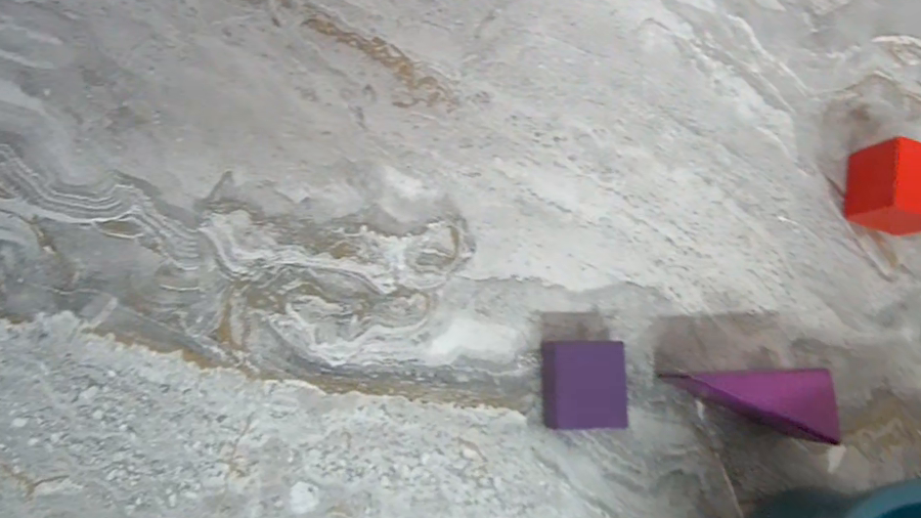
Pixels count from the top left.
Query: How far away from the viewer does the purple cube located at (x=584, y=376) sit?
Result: About 0.255 m
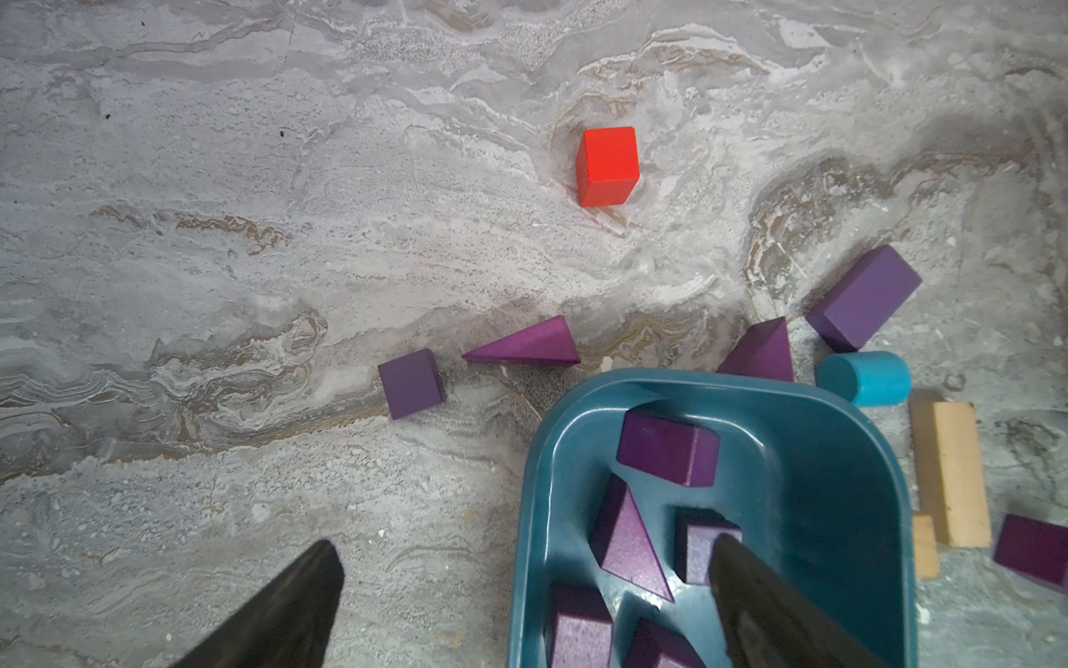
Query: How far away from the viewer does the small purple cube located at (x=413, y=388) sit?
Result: About 0.205 m
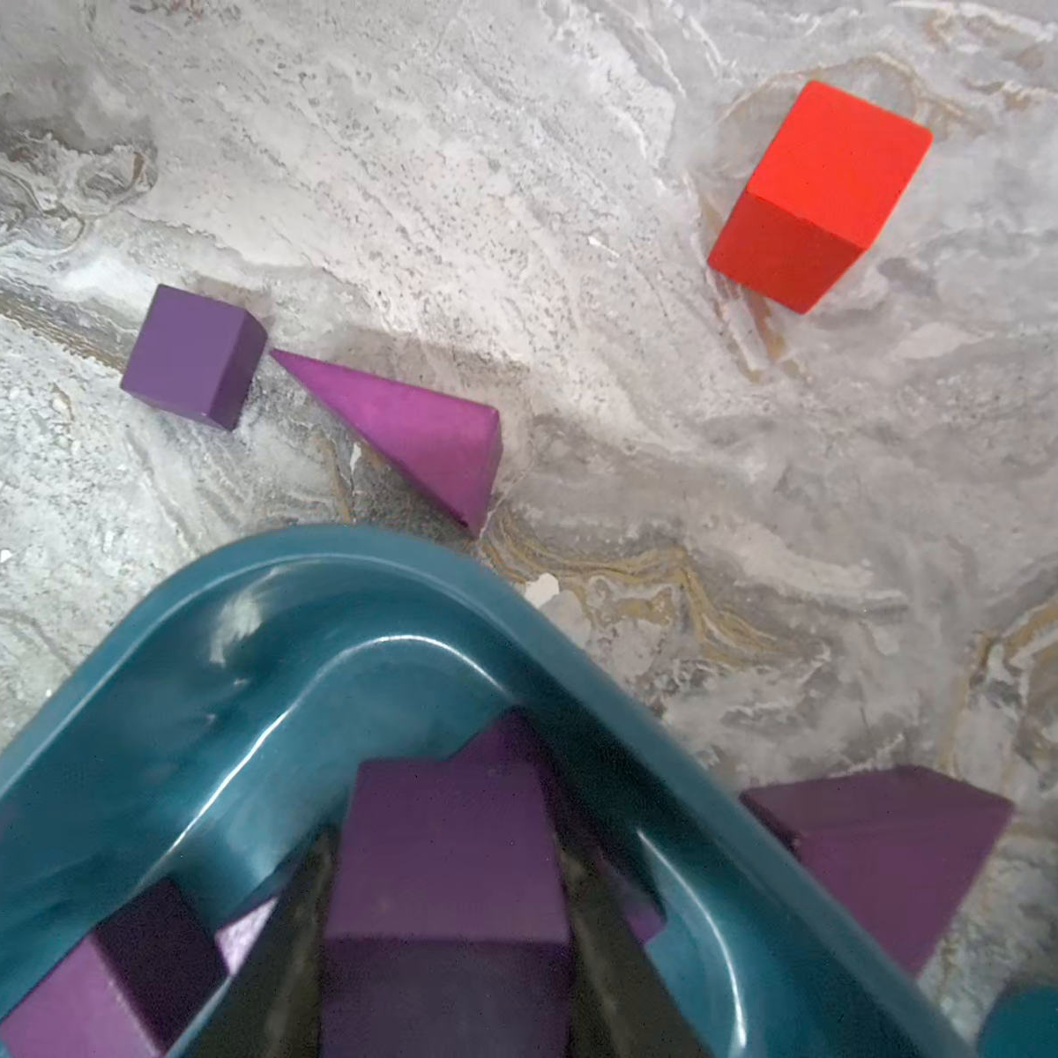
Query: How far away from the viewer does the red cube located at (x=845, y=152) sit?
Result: About 0.130 m
